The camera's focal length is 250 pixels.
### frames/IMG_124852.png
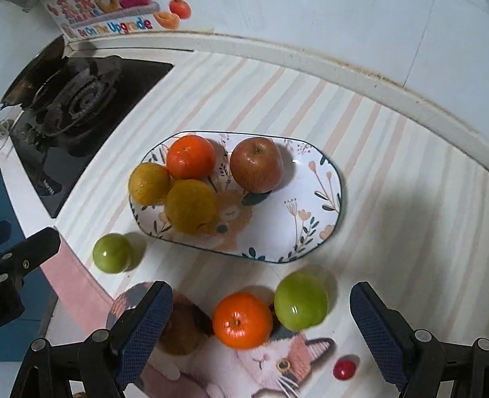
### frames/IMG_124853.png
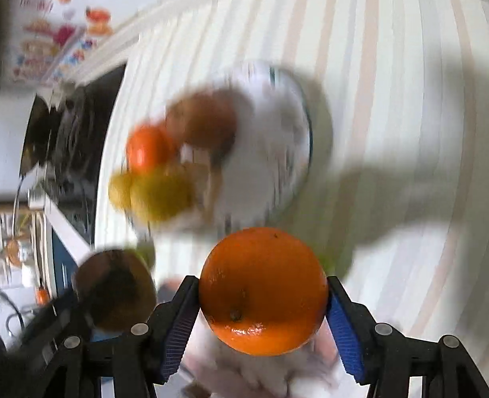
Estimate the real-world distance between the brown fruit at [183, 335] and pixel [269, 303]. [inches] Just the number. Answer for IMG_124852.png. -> 4.1
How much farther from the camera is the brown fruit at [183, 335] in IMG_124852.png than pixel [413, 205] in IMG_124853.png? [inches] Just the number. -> 2.8
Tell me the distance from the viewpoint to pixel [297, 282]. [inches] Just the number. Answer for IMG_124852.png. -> 8.9
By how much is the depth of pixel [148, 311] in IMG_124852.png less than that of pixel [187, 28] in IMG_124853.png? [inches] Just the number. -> 8.8
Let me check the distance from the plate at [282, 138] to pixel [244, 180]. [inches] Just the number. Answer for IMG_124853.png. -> 2.0
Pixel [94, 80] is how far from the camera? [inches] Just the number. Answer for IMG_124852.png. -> 19.5
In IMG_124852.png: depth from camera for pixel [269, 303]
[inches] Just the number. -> 10.4
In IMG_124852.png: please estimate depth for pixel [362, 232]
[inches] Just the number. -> 10.8
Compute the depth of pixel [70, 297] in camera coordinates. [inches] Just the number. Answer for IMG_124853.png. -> 5.4
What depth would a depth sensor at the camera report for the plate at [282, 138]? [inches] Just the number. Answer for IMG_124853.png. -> 8.1
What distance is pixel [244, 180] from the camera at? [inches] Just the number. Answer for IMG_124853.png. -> 8.9
